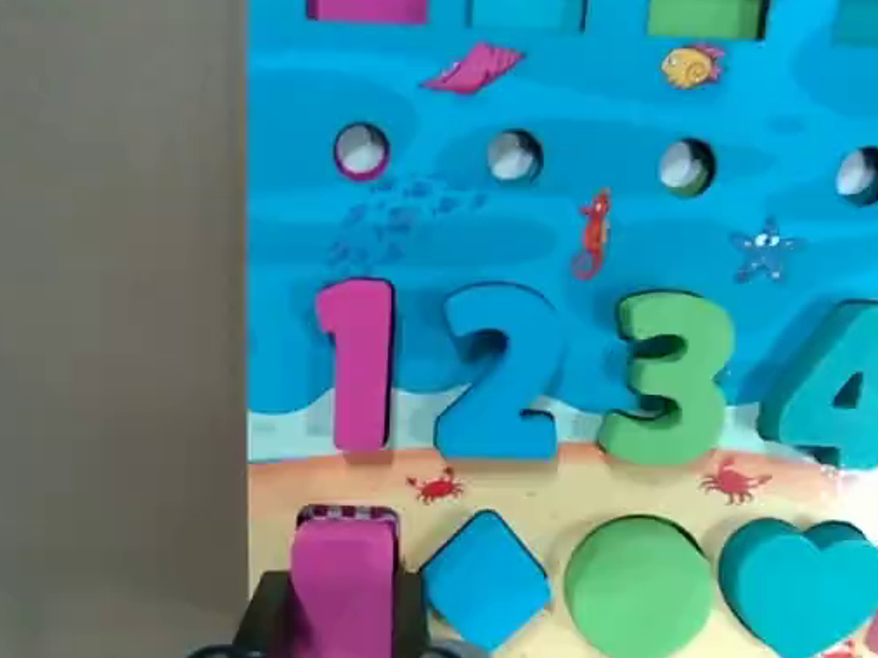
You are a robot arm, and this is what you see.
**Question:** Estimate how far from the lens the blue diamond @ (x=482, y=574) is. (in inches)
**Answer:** Close to 6.1 inches.

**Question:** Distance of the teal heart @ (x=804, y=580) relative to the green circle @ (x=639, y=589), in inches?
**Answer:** Close to 1.5 inches.

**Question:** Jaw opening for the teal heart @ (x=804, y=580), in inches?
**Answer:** Maybe 1.4 inches.

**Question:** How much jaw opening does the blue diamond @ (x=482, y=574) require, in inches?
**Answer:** About 1.1 inches, judging by the image.

